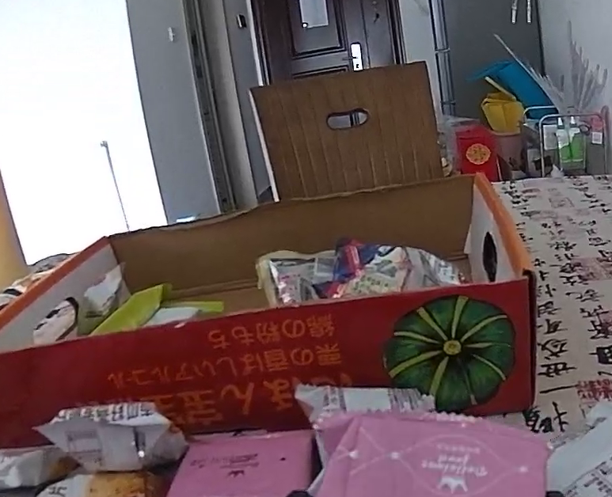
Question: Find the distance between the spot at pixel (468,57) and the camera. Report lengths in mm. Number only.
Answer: 2934

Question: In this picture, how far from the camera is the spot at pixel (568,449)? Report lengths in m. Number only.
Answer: 0.192

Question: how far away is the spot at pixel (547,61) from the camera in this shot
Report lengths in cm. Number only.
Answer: 275.6

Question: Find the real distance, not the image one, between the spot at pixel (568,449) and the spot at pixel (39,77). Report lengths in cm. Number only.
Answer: 320.1

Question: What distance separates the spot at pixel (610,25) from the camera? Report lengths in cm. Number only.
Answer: 171.7

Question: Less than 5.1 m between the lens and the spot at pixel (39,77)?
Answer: Yes

